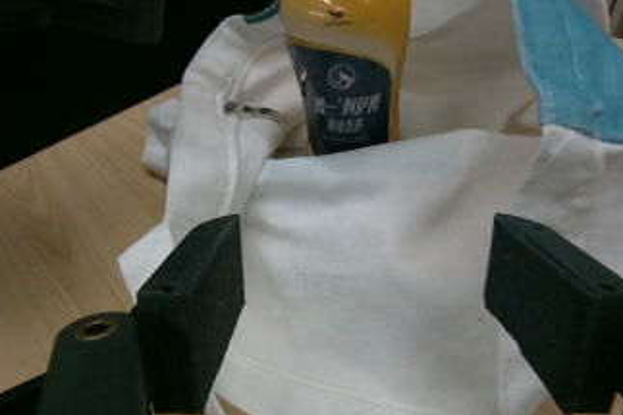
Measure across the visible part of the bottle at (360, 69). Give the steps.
True span ≈ 5.1 cm
Edge pixels: (294, 69), (402, 69)
Span in the image = 402 - 294 = 108 px
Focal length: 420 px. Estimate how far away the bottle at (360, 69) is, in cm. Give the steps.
Depth = focal length · true span / span in the image = 420 · 5.1 / 108 = 19.8 cm
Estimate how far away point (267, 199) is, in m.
0.220
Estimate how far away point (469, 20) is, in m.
0.245
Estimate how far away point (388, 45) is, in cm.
18.4
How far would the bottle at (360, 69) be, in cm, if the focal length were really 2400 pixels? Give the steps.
Depth = focal length · true span / span in the image = 2400 · 5.1 / 108 = 113.3 cm
